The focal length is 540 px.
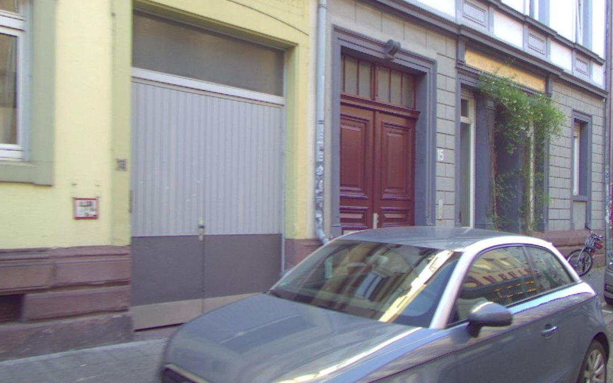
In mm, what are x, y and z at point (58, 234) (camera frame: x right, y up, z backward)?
(-2413, -399, -5024)

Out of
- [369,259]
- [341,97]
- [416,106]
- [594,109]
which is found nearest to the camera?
[369,259]

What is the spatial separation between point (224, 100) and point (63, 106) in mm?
2111

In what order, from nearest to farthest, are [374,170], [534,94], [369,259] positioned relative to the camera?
1. [369,259]
2. [374,170]
3. [534,94]

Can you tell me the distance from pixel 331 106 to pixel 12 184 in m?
4.40

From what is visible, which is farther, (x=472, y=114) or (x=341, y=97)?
(x=472, y=114)

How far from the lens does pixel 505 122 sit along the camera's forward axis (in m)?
11.2

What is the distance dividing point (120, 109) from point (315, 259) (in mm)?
2738

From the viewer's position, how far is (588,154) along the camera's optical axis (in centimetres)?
1497

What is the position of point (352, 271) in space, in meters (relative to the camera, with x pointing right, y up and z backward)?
(0.38, -0.65, -4.59)

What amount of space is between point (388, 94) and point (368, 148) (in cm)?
119

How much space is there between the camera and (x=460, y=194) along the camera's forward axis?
1140cm

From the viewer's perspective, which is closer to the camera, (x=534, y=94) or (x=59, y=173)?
(x=59, y=173)

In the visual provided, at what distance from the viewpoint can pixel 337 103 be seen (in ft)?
25.5

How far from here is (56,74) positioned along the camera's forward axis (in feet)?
16.5

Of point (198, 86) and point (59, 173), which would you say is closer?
point (59, 173)

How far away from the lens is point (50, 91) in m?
4.95

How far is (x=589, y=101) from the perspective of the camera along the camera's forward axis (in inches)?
580

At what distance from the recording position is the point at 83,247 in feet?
16.8

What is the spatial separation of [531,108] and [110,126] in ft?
28.7

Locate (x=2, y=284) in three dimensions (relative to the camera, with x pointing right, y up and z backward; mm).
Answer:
(-2679, -786, -4498)

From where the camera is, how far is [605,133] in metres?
15.6

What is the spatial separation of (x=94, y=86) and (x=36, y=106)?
24.9 inches
